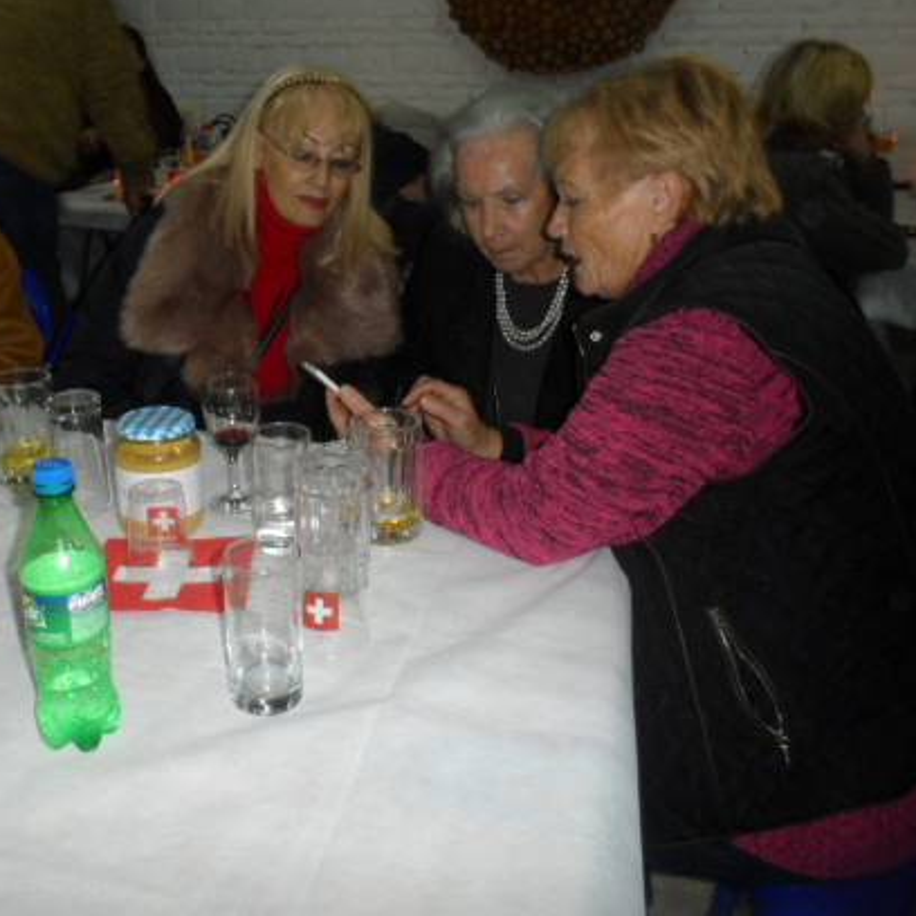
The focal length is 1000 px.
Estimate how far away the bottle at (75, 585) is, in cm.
74.3
